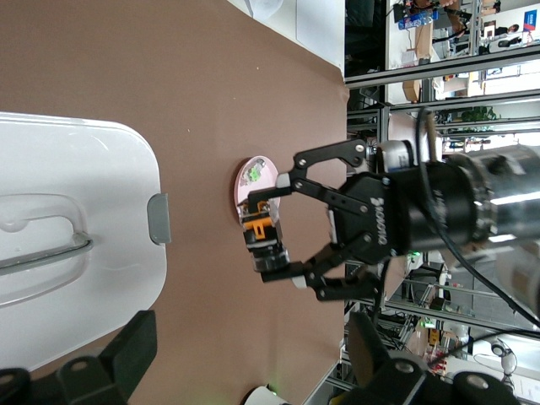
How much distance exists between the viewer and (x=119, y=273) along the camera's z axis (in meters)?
0.373

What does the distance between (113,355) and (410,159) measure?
25.2 centimetres

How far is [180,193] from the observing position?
63.3 centimetres

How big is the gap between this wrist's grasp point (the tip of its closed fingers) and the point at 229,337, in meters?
0.671

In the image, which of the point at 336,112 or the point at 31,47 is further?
the point at 336,112

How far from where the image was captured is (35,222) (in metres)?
0.300

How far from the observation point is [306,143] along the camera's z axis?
3.462 ft

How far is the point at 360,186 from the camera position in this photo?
25.8cm

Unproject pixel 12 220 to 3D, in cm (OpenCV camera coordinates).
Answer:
(-23.0, 1.3, 28.6)

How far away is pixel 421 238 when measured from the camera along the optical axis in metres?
0.244

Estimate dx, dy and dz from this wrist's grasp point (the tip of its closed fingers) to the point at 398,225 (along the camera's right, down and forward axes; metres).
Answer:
(0.108, -0.047, 0.089)

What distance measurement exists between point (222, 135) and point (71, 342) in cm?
50.0

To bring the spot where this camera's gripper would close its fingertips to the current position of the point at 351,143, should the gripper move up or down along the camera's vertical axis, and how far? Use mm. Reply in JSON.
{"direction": "up", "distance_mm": 115}

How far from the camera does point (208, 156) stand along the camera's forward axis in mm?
692

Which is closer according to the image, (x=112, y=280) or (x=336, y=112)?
(x=112, y=280)

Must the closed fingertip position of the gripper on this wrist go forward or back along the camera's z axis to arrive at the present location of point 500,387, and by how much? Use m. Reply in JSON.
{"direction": "back", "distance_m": 0.071}

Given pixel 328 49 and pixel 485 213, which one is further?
pixel 328 49

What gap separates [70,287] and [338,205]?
280 millimetres

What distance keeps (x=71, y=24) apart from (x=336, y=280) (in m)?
0.496

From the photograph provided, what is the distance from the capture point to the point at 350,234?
0.855 ft

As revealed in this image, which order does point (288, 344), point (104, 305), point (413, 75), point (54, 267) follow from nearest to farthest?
point (54, 267) < point (104, 305) < point (288, 344) < point (413, 75)

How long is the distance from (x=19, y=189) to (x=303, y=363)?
104.9cm

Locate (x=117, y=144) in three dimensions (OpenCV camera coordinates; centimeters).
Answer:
(-17.3, -6.8, 36.3)

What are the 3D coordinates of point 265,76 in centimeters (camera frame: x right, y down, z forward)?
(-1.9, -33.8, 84.9)

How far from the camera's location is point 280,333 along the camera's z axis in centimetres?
98.0

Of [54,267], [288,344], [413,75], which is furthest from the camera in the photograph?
[413,75]

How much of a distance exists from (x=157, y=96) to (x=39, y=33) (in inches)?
7.33
